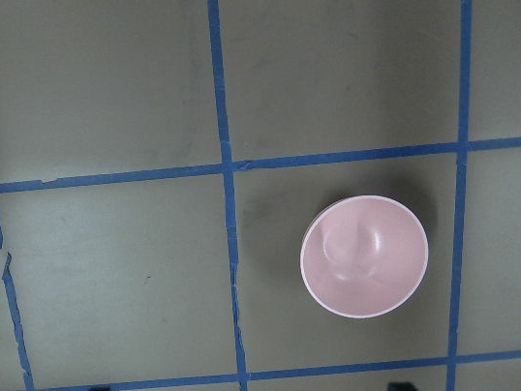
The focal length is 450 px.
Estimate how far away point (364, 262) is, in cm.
47.2
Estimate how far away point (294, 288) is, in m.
0.49
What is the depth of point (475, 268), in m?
0.48
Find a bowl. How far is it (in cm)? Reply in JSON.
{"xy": [363, 252], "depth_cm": 47.0}
